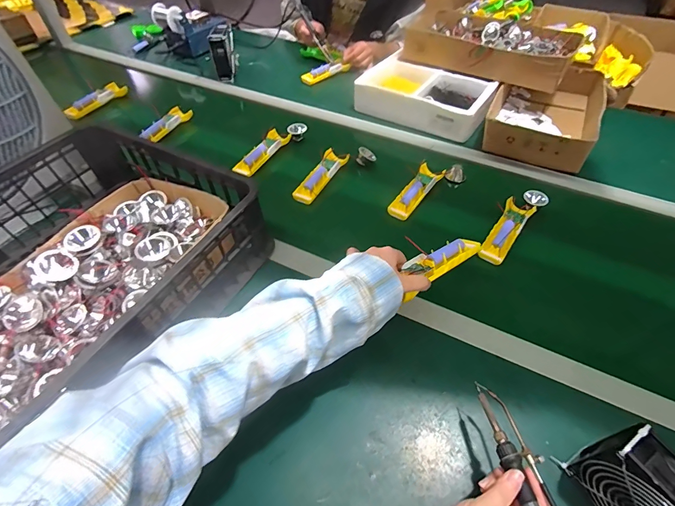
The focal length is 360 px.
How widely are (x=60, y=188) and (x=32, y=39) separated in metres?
0.946

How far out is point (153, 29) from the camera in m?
1.355

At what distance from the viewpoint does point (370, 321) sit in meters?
0.408

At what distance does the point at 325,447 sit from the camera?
1.468ft

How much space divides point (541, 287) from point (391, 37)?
1046 millimetres

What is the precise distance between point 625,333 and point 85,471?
65.9 centimetres

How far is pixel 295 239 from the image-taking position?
0.732 meters

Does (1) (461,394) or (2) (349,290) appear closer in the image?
(2) (349,290)

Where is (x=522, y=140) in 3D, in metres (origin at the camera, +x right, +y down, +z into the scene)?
(0.405, -0.246, 0.764)

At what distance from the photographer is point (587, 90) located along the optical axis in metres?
0.960

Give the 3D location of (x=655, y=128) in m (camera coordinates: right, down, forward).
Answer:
(0.809, -0.315, 0.869)

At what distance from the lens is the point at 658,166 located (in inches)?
30.35

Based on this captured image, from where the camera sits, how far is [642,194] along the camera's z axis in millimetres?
715

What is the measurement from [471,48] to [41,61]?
56.44 inches

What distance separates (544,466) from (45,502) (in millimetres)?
473

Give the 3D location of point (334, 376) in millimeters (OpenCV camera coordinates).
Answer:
(-3, 170, 499)

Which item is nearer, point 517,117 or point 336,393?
point 336,393

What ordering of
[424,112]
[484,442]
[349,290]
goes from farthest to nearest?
[424,112], [484,442], [349,290]

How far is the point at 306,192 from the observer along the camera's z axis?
732 millimetres

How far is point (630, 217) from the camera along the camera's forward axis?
26.05 inches

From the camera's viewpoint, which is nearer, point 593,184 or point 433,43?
point 593,184

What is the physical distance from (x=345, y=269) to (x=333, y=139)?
573mm

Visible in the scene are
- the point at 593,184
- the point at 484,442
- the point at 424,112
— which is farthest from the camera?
the point at 424,112
